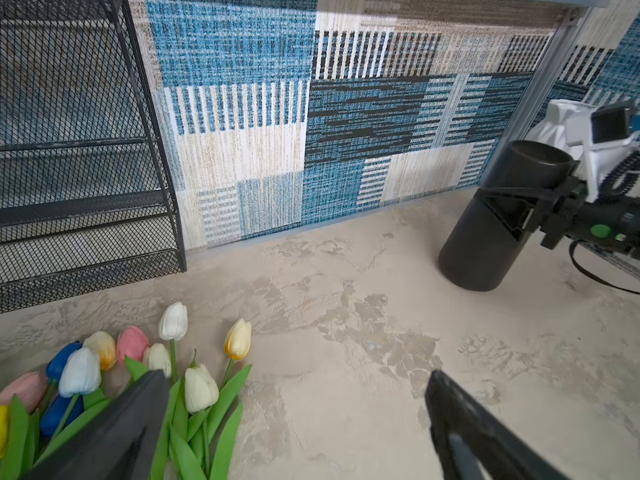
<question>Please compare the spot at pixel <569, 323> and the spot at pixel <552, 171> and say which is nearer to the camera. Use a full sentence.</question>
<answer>Comparing the spot at pixel <569, 323> with the spot at pixel <552, 171>, the nearer to the camera is the spot at pixel <552, 171>.</answer>
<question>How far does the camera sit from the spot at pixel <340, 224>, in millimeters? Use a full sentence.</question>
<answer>As far as I can tell, the spot at pixel <340, 224> is 575 millimetres from the camera.</answer>
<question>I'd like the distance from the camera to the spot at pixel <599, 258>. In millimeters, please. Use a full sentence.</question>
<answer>From the viewpoint of this photo, the spot at pixel <599, 258> is 597 millimetres away.</answer>
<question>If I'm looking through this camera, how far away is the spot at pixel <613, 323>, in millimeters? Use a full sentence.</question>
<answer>The picture puts the spot at pixel <613, 323> at a depth of 476 millimetres.</answer>
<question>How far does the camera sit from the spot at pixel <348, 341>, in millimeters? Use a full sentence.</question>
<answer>The distance from the camera to the spot at pixel <348, 341> is 385 millimetres.</answer>
